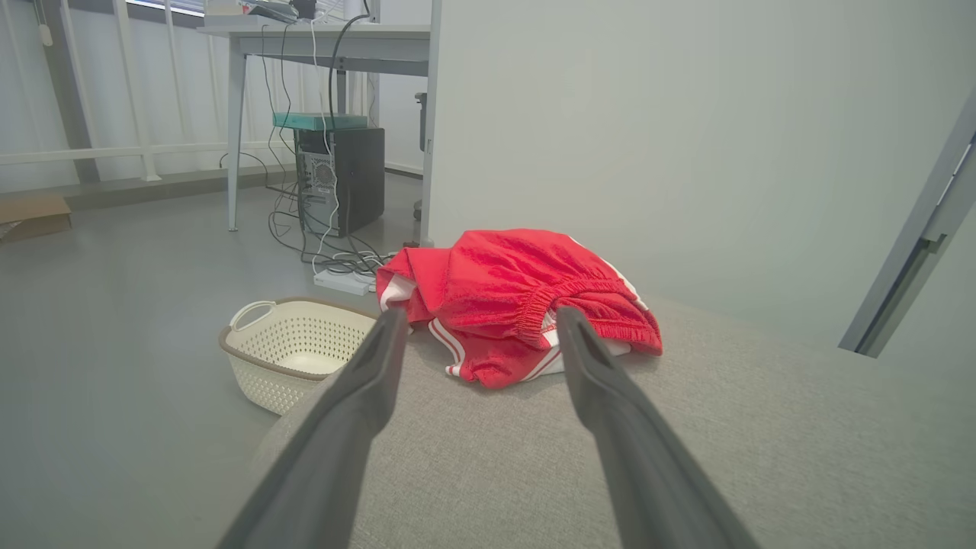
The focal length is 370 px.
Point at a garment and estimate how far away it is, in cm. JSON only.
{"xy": [518, 300], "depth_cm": 29.3}
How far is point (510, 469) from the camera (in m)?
0.251
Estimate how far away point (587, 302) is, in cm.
32.1
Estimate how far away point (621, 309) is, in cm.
33.5
